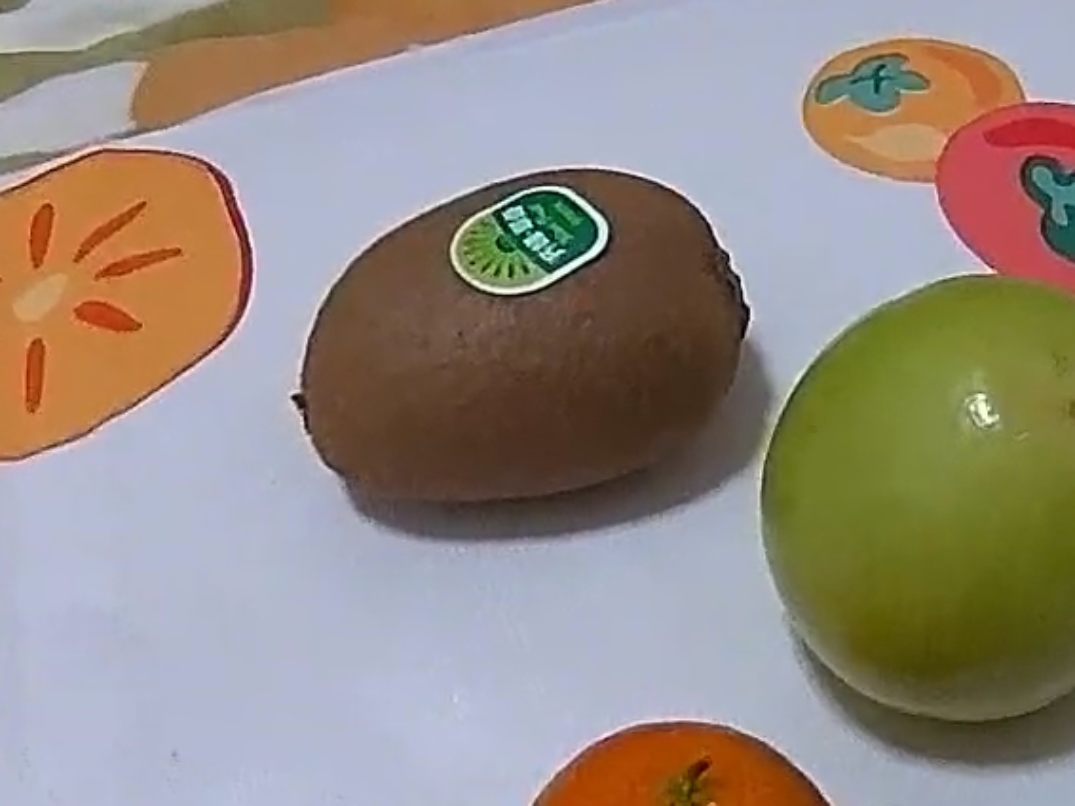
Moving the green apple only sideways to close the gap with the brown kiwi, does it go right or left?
Left.
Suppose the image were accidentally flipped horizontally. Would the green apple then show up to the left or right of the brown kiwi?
Left.
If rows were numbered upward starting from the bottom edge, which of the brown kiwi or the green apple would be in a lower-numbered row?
The green apple.
